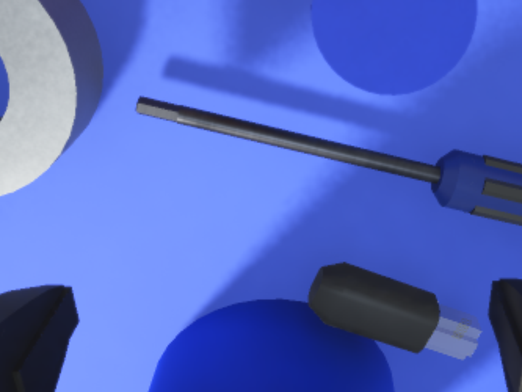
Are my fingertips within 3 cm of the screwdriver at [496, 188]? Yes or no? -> No
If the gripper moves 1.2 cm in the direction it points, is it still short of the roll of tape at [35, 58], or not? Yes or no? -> Yes
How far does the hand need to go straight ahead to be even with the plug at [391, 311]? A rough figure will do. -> 3 cm
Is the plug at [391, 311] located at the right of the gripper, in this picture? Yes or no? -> Yes
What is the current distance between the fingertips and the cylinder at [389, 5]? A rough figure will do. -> 7 cm
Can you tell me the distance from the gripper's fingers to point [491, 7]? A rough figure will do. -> 9 cm
